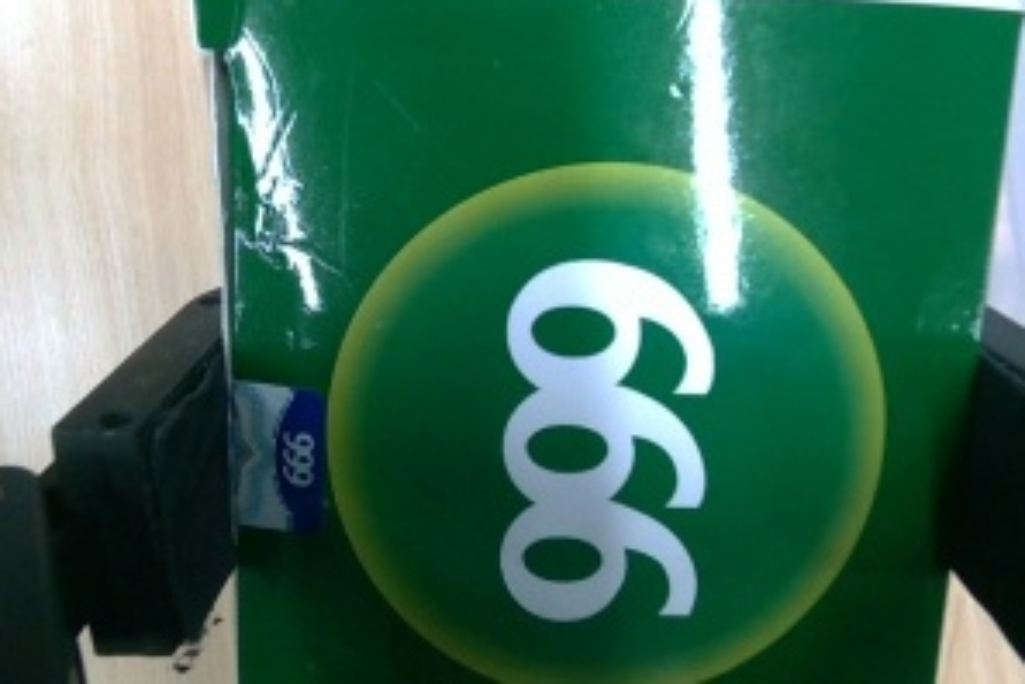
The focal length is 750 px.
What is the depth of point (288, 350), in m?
0.074
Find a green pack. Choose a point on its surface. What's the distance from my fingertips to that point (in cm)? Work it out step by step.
Where the fingertips would meet: at (565, 312), depth ≈ 11.2 cm
Green pack: at (612, 209), depth ≈ 7.0 cm
Ahead = object depth − fingertip depth = 7.0 − 11.2 = -4.2 cm
Right of the fingertips ≈ 0.1 cm
Down from the fingertips ≈ -1.2 cm
Distance = √(ahead² + right² + down²) = √((-4.2)² + 0.1² + (-1.2)²) = 4.4 cm
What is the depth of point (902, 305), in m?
0.072
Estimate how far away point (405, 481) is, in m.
0.075
